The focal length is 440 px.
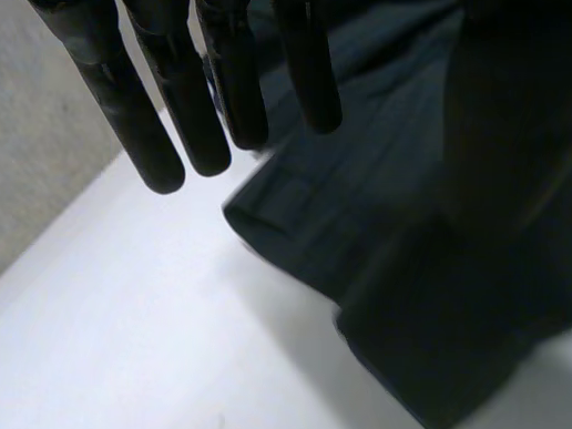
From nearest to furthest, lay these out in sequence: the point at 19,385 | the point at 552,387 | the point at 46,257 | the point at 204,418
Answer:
1. the point at 552,387
2. the point at 204,418
3. the point at 19,385
4. the point at 46,257

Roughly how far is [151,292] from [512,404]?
0.862 ft

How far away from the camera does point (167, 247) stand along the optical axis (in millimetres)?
369

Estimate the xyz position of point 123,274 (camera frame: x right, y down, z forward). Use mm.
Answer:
(-144, 53, 388)

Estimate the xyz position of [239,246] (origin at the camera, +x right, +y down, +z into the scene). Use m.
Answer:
(-0.032, 0.022, 0.305)

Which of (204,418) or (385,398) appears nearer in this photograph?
(385,398)

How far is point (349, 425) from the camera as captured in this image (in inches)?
6.91

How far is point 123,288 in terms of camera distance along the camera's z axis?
0.370 metres

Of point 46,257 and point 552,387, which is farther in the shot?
point 46,257

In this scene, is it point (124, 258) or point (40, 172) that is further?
point (40, 172)

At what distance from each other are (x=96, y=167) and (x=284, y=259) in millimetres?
531

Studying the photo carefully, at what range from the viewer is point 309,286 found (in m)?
0.240

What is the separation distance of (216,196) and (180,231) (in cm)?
4.3

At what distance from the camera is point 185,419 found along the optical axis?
9.05 inches

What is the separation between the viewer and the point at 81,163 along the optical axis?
677 millimetres

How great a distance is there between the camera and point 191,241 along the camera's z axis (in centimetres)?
35.2

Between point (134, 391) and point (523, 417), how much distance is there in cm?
21.9

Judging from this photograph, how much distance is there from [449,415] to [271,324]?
109mm

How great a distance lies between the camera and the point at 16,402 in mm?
357

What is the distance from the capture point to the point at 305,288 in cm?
24.1

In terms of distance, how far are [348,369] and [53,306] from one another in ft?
1.188

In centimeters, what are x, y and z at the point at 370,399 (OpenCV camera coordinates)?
(3.5, 7.6, 17.7)

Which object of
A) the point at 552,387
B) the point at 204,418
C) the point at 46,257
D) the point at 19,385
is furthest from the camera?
the point at 46,257
